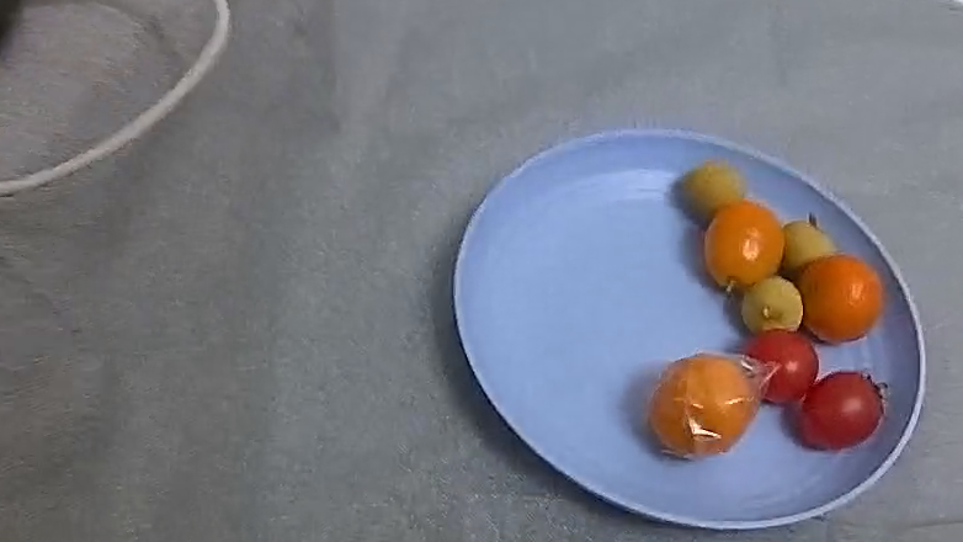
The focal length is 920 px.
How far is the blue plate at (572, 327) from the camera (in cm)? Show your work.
True size ≈ 19.7 cm
Opposite edges: (460, 240), (918, 423)
Size in pixels = √((918 - 460)² + (423 - 240)²) = 493 px
Distance = focal length × true size / size in pixels = 920 × 19.7 / 493 = 36.8 cm
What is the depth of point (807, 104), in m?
0.466
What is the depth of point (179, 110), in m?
0.298
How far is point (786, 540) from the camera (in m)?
0.333
